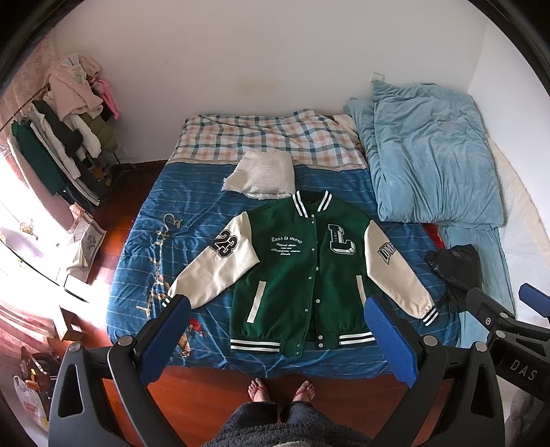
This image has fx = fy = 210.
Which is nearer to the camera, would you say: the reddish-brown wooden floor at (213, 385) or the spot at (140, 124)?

reddish-brown wooden floor at (213, 385)

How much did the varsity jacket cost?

I can't tell from the photo, as no price is shown.

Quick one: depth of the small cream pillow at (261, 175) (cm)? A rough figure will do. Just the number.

100

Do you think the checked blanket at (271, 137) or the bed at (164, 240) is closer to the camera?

bed

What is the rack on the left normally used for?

It is normally used for hanging clothes.

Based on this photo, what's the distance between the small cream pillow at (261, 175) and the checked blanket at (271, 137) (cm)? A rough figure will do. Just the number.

41

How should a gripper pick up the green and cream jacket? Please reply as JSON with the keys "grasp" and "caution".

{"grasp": "pinch the thick fabric at the collar and lift slowly", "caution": "avoid pulling on the snaps or catching the sheet underneath"}

